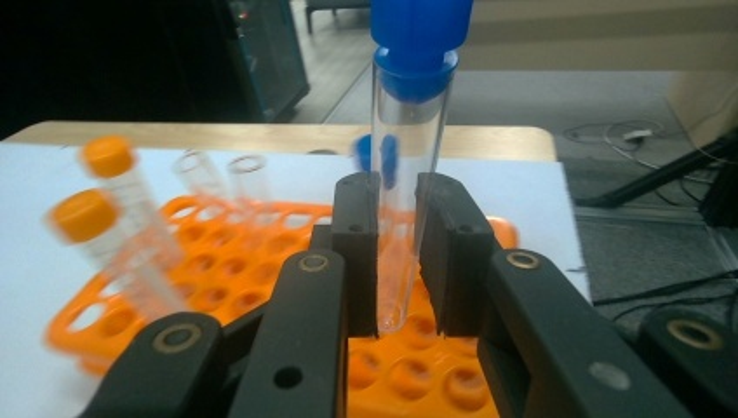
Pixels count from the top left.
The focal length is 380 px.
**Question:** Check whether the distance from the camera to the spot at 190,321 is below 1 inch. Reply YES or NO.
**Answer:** NO

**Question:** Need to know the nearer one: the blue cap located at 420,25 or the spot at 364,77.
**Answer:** the blue cap located at 420,25

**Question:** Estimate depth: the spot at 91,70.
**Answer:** 48.6 inches

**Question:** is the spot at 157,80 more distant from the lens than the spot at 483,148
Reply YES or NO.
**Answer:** YES

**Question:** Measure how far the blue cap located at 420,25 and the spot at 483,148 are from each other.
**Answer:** 14.5 inches

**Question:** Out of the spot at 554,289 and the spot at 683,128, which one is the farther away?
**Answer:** the spot at 683,128

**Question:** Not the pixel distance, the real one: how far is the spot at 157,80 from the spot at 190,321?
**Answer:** 61.3 inches

